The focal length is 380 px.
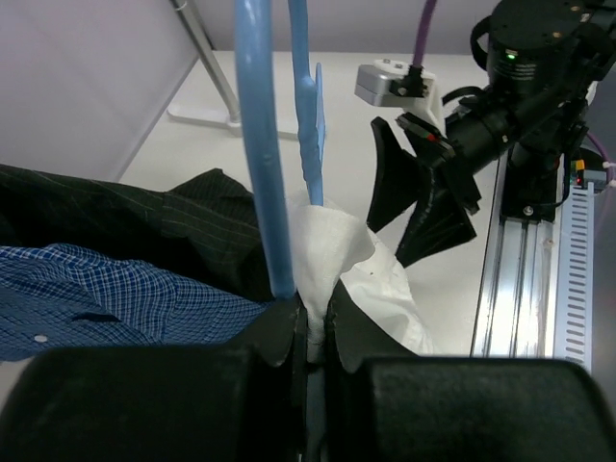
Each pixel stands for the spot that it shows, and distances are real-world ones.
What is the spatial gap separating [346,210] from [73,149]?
53.0cm

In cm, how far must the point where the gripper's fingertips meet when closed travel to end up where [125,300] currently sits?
22.1

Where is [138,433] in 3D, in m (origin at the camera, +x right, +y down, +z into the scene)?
(-0.014, 0.016, 0.030)

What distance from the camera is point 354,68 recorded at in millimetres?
780

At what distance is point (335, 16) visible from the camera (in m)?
0.79

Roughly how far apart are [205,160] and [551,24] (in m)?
0.62

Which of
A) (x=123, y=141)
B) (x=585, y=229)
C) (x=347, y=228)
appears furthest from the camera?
(x=123, y=141)

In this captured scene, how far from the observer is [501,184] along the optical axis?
0.58 m

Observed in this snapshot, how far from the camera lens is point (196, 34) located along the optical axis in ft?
1.92

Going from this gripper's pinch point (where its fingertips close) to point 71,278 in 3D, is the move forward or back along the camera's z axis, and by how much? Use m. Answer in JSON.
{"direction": "forward", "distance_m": 0.110}

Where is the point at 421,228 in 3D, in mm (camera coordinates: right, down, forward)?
(93, -3, 324)

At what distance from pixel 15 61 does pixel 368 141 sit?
23.30 inches

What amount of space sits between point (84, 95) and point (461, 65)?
2.379ft

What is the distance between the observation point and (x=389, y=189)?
14.89 inches

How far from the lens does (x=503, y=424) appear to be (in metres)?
0.03

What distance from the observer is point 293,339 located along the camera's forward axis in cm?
8.2

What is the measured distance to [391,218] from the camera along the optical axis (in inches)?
15.78

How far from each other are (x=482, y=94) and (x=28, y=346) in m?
0.57

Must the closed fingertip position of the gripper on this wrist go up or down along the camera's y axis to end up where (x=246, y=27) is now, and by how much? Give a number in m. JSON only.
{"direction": "up", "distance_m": 0.055}

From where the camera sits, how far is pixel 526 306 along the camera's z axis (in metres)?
0.48

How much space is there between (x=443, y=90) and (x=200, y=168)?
486 millimetres

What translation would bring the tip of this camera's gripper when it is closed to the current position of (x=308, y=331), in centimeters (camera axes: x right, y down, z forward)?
(-0.2, 0.7, -5.3)

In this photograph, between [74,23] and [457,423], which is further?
[74,23]

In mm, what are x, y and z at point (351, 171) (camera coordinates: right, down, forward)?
(67, -104, 651)

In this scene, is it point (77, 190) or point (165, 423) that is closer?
point (165, 423)

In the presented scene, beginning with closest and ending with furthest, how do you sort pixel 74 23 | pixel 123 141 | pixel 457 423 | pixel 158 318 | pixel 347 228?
pixel 457 423 → pixel 347 228 → pixel 158 318 → pixel 74 23 → pixel 123 141

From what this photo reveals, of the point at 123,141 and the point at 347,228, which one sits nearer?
the point at 347,228
